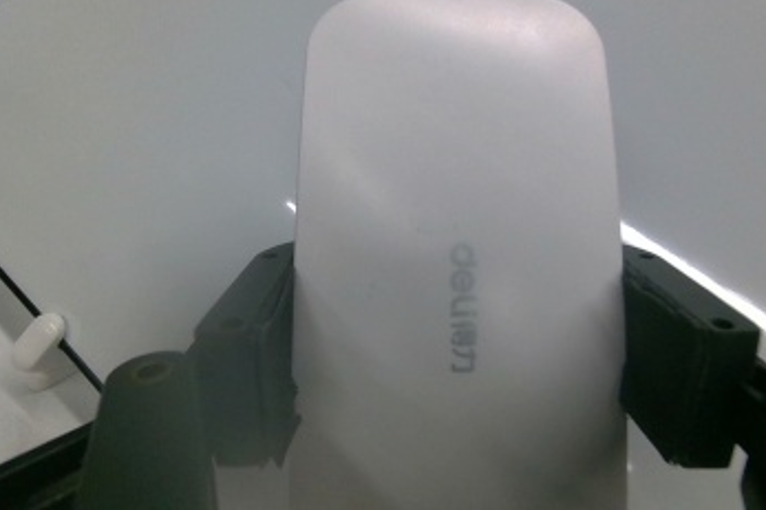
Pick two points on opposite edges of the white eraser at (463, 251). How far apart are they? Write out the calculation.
Physical size ≈ 5.8 cm
Edge pixels: (296, 251), (619, 251)
Apparent size = 619 − 296 = 323 px
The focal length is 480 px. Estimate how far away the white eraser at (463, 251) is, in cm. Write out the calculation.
Depth = focal length × physical size ÷ apparent size = 480 × 5.8 ÷ 323 = 8.6 cm
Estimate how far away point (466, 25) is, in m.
0.09
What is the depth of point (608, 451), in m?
0.08
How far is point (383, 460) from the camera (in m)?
0.08
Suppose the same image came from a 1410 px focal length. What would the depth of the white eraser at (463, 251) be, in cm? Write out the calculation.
Depth = focal length × physical size ÷ apparent size = 1410 × 5.8 ÷ 323 = 25.3 cm
